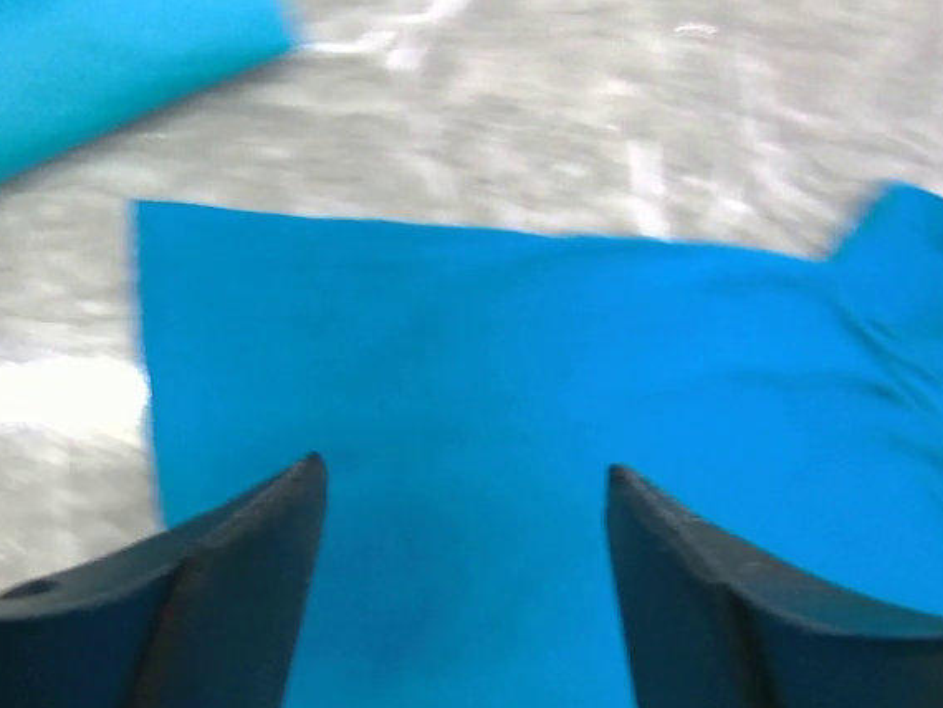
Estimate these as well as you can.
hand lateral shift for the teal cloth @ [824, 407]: right by 214 mm
